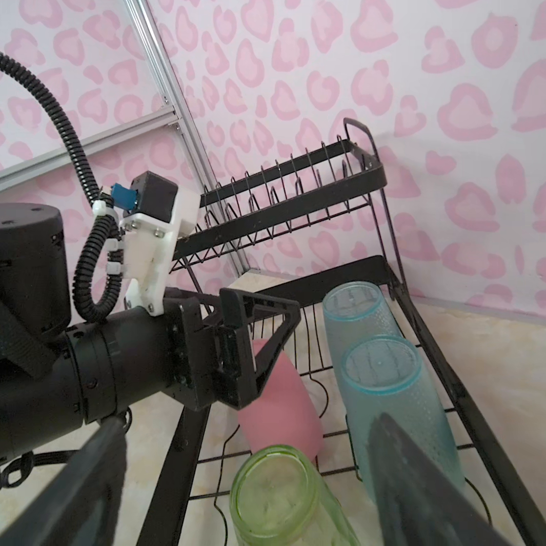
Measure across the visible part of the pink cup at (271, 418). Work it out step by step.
True span ≈ 7.0 cm
Endpoints: (244, 432), (311, 400)
Apparent span = sqrt((311 - 244)^2 + (432 - 400)^2) = 74 px
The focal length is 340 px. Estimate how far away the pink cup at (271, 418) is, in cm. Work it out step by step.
Depth = focal length * true span / apparent span = 340 * 7.0 / 74 = 32.2 cm
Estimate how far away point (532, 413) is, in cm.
31.8
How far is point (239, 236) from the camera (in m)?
0.324
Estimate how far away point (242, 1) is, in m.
0.558
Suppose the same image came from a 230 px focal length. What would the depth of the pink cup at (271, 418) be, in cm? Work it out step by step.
Depth = focal length * true span / apparent span = 230 * 7.0 / 74 = 21.8 cm
